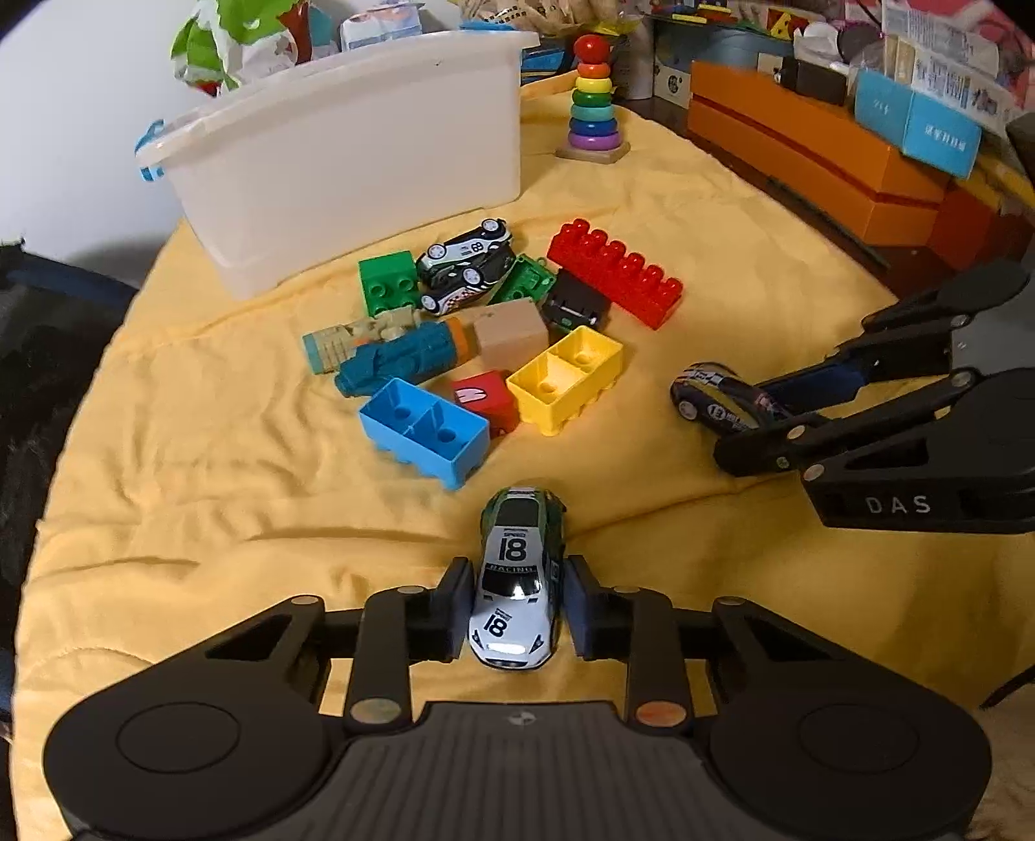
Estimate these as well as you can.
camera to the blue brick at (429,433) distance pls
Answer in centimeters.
18.6 centimeters
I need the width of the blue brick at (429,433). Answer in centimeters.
2.9 centimeters
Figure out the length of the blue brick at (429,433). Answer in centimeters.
5.2 centimeters
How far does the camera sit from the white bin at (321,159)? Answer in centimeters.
24.0 centimeters
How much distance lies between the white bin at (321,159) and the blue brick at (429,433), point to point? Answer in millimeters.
203 millimeters
